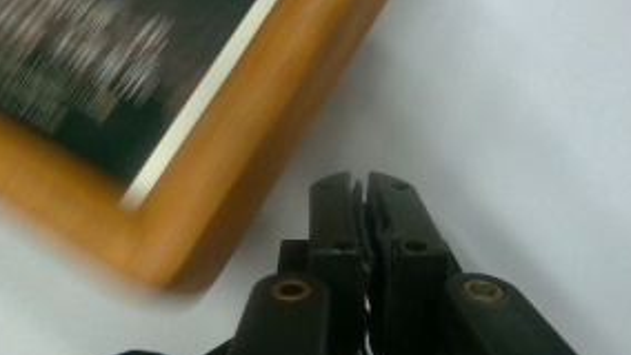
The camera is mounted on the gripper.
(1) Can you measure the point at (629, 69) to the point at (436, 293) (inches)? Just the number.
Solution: 5
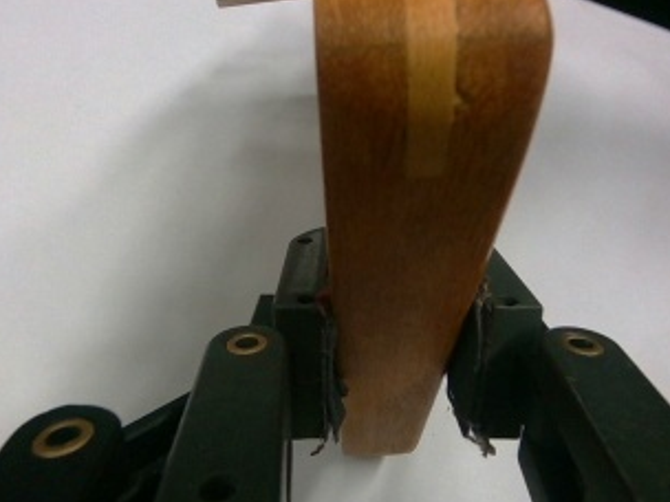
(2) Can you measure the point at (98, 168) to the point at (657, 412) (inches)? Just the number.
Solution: 8
